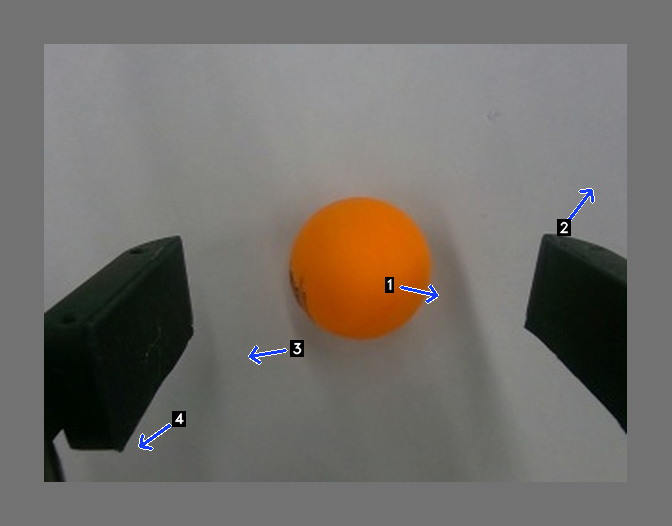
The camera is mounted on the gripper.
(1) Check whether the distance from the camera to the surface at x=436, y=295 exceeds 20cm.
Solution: no
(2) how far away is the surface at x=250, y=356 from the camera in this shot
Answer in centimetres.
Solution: 13.3cm
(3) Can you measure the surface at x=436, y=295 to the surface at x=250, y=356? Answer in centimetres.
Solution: 6.6cm
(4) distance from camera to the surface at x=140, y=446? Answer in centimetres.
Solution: 13.1cm
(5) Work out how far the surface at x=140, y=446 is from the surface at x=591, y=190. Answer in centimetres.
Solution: 17.6cm
